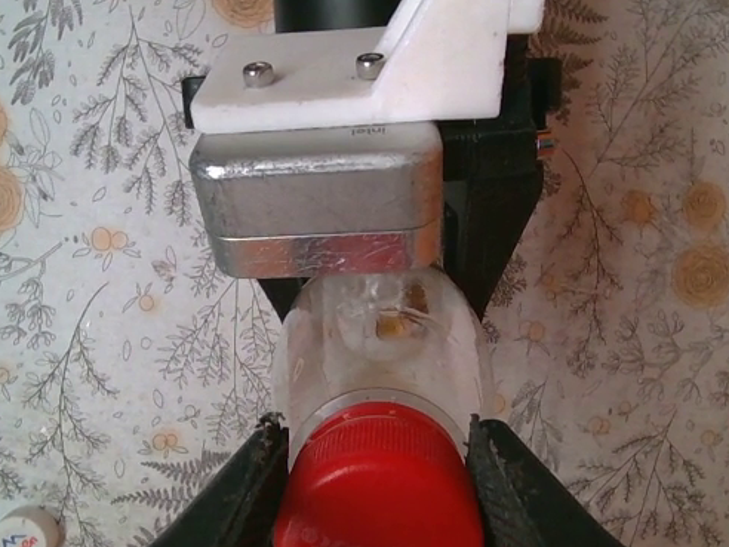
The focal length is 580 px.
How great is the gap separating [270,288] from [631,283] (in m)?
0.24

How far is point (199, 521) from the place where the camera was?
0.06m

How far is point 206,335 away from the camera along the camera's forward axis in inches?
12.59

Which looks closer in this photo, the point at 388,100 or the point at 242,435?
the point at 388,100

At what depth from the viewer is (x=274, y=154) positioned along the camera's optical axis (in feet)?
0.29

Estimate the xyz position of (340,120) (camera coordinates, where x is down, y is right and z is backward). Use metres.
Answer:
(-0.025, -0.004, -0.094)

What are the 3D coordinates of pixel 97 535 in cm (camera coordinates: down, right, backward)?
(14.7, -15.0, -32.4)

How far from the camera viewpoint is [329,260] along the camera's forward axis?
3.88 inches

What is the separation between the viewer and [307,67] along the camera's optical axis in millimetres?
103

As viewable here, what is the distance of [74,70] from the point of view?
30.5cm

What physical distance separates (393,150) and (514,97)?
25 mm

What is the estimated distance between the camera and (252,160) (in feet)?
0.29

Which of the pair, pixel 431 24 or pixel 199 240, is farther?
pixel 199 240

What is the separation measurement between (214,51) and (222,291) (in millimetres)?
131

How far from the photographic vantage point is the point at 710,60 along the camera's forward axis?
32.6cm

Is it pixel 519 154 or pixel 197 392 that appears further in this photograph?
pixel 197 392

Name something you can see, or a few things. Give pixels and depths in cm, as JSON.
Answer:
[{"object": "red cap", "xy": [377, 526], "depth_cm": 8.0}]

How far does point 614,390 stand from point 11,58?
1.257 ft
